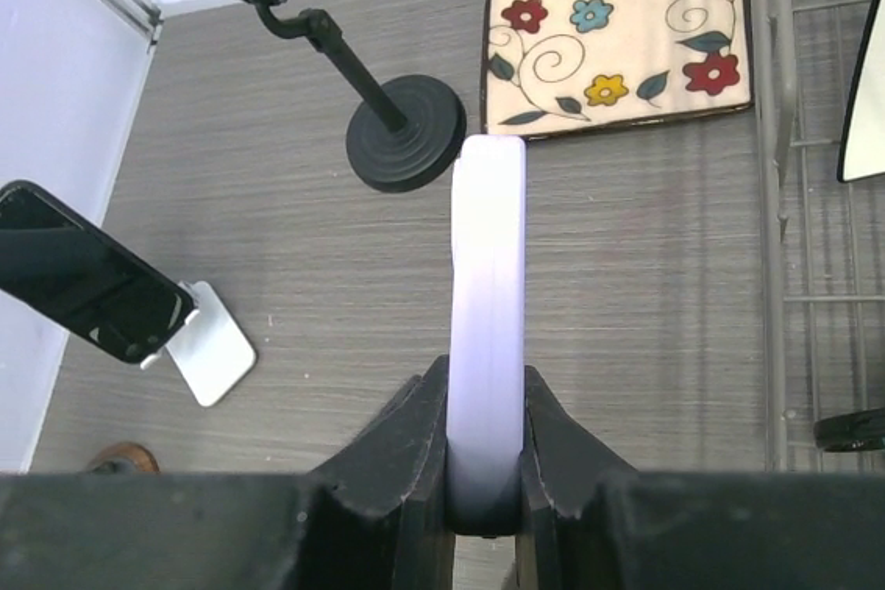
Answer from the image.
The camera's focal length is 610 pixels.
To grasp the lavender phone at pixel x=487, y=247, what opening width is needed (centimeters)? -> About 1.2 cm, judging by the image.
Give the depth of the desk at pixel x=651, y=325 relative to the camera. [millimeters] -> 429 mm, roughly.
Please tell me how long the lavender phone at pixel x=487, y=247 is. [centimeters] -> close to 7.1 cm
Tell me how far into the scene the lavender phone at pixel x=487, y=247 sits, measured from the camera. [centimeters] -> It's roughly 11.1 cm from the lens.
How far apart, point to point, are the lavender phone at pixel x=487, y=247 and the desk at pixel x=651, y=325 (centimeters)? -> That's roughly 33.7 cm.
